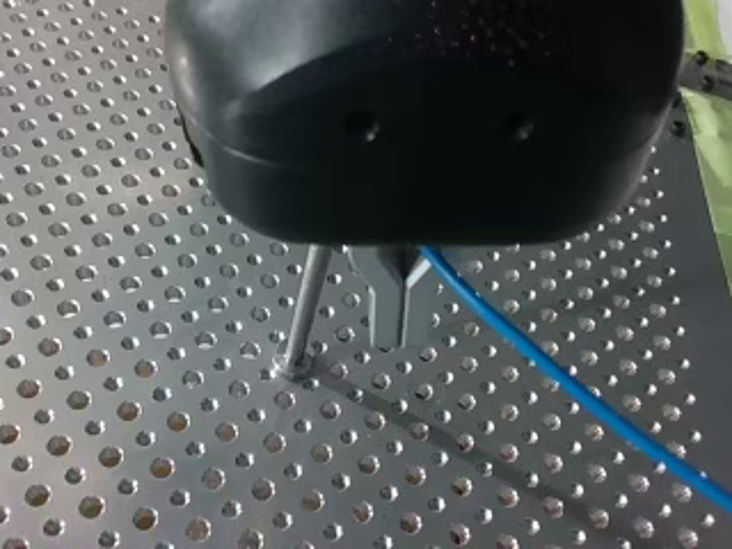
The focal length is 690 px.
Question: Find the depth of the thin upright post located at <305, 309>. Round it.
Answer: 27 cm

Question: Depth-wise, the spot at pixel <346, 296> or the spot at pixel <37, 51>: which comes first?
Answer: the spot at pixel <346, 296>

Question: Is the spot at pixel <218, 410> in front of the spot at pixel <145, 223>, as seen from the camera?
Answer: yep

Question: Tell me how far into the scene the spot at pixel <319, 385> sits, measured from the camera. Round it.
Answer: 30 cm

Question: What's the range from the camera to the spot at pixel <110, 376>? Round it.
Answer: 29 cm

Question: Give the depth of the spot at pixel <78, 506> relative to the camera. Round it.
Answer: 25 cm

